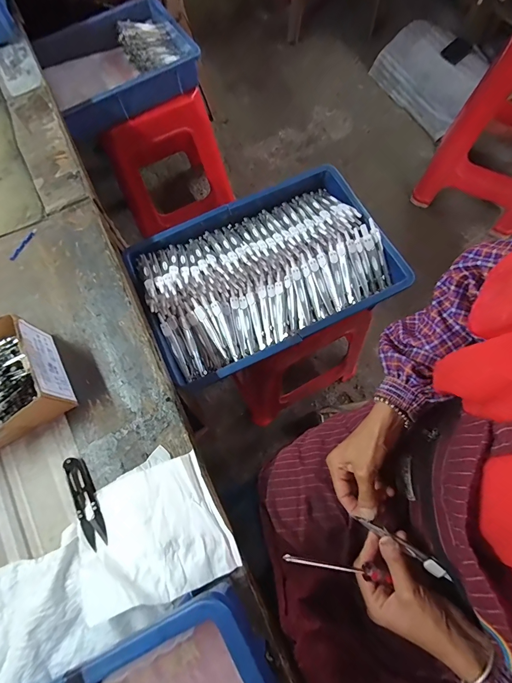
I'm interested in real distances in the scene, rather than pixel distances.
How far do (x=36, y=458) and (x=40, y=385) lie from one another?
102 millimetres

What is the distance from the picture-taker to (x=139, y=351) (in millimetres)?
427

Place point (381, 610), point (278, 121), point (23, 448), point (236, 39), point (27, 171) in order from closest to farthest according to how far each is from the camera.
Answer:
1. point (381, 610)
2. point (23, 448)
3. point (27, 171)
4. point (278, 121)
5. point (236, 39)

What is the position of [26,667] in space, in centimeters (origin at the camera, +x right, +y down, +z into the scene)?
(-21.3, 30.1, 30.8)

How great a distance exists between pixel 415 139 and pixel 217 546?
1.43 metres

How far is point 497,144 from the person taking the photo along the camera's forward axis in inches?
47.67

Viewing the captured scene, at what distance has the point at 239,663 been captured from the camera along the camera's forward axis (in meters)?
0.24

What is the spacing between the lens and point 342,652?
0.40 meters

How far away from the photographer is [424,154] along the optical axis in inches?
47.27

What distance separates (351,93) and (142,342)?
1.39 metres

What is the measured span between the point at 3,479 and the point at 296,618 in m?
0.40

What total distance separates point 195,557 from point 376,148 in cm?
140.6

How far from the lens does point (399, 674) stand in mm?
375

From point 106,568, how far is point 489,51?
1906 mm

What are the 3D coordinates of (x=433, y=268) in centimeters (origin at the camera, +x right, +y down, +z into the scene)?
(62.5, -25.6, 117.0)

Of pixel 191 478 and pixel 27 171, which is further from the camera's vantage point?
pixel 27 171

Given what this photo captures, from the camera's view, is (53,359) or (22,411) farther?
(53,359)

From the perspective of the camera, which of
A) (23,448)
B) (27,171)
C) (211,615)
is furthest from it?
(27,171)

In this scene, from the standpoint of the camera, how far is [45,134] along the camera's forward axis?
555 mm

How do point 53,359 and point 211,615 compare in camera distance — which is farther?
point 53,359

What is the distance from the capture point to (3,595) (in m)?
0.34

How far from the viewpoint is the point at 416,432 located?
42.9 centimetres

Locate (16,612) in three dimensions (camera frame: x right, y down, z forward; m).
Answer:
(-0.238, 0.270, 0.332)
